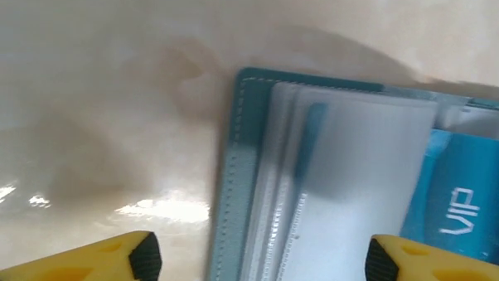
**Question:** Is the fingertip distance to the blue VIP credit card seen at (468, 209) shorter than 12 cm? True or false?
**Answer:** True.

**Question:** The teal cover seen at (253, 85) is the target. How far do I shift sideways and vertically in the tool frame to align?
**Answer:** 0.003 m to the left; 0.037 m up.

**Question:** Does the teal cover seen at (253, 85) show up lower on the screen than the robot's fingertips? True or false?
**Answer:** False.

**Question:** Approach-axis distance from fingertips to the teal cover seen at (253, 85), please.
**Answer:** Approx. 0.036 m.

